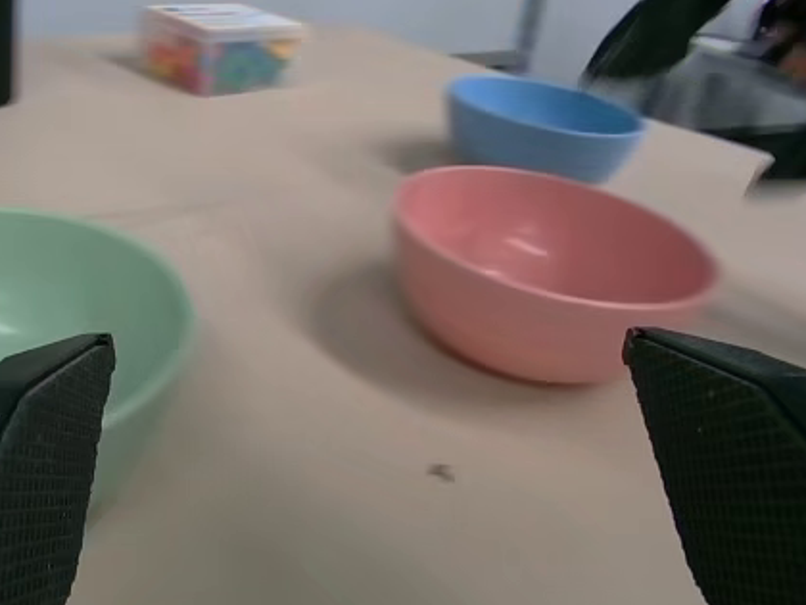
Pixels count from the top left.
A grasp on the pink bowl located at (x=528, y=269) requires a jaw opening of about 11.3cm.
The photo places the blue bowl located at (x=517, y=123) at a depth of 44.7cm.
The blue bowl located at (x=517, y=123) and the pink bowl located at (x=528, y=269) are 11.8cm apart.
